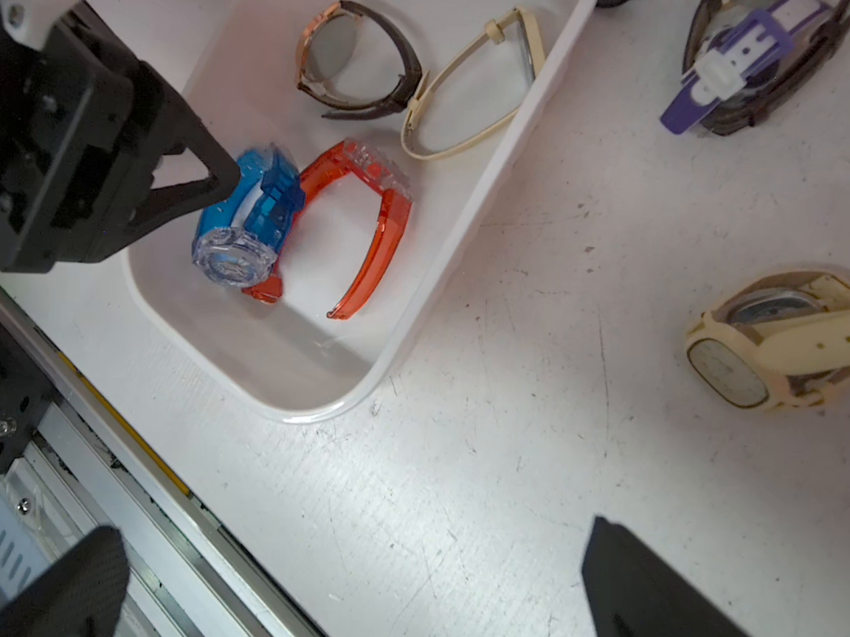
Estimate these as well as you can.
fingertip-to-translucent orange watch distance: 195 mm
